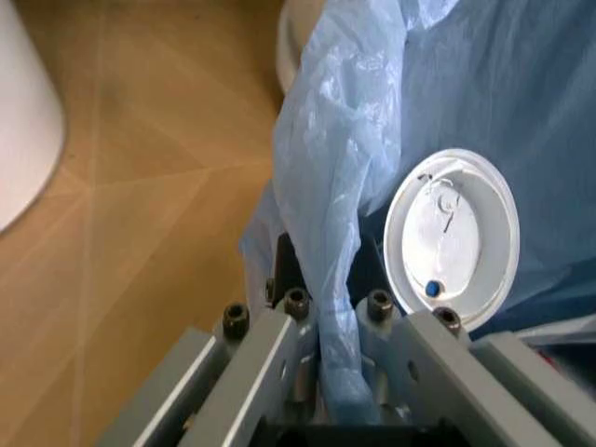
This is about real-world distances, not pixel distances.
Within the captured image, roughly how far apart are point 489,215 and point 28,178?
0.596 metres

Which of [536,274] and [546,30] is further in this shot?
[536,274]

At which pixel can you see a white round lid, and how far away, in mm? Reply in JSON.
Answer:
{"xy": [452, 230], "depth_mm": 199}

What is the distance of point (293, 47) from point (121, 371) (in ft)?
1.480

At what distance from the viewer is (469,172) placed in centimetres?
18.9

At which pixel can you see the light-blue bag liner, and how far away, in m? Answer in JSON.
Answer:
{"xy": [326, 232], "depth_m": 0.097}

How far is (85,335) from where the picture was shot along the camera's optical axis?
0.424m

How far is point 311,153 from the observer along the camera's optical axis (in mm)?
105

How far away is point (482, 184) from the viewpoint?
0.189 metres

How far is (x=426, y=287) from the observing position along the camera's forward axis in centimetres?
19.6

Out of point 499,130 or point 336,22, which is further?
point 499,130

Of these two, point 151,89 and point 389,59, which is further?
point 151,89

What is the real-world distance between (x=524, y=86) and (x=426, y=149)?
5.7 centimetres

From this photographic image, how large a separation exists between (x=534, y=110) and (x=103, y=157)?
23.54 inches

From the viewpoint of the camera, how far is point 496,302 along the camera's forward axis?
0.618 feet

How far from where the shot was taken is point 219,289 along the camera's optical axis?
469mm

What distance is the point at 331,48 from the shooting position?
111 millimetres

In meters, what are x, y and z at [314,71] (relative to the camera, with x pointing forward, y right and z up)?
(0.109, 0.007, 0.041)

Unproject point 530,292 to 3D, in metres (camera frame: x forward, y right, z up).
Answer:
(0.191, 0.150, -0.033)
